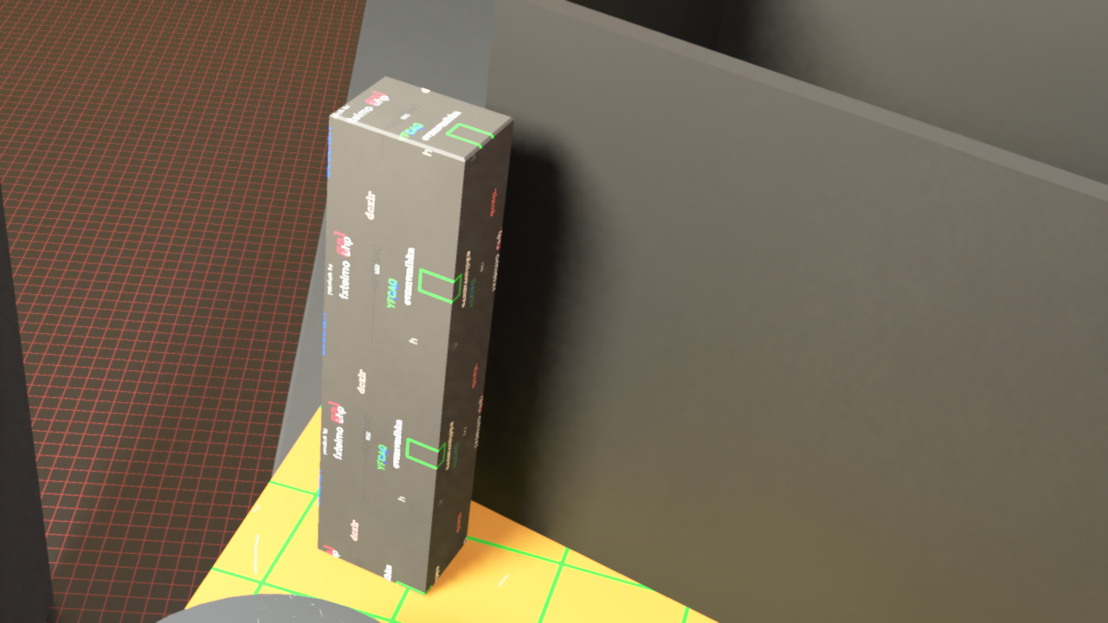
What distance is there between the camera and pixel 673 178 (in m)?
0.46

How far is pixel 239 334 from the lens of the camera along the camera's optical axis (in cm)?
210.5

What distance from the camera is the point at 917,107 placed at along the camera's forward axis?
0.61 metres

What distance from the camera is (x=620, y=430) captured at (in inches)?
20.54

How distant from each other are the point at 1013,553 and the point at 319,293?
0.36 m

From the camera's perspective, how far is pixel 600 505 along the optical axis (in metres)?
0.55

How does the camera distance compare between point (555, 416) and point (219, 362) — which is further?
point (219, 362)

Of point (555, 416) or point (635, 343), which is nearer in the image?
point (635, 343)

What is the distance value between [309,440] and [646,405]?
16.6 cm

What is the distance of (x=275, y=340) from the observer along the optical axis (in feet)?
6.90

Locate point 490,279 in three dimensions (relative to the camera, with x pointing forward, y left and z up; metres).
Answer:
(0.482, 0.022, 0.011)

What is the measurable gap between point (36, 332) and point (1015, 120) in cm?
174.5

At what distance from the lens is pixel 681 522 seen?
0.53 metres

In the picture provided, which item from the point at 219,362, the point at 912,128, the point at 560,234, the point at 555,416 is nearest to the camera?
the point at 912,128

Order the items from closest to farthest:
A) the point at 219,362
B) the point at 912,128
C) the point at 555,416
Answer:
1. the point at 912,128
2. the point at 555,416
3. the point at 219,362

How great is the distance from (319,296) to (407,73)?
9.85 inches

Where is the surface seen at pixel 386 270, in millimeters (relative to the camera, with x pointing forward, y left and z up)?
(461, 55, 13)

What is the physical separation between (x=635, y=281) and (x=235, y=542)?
19.2 cm

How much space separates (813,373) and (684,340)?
4.7 cm

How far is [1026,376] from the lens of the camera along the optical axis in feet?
1.40

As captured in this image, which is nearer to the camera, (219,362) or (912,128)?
(912,128)

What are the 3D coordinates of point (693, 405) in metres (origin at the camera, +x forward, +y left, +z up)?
(0.498, -0.049, -0.033)

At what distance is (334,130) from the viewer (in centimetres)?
44.1
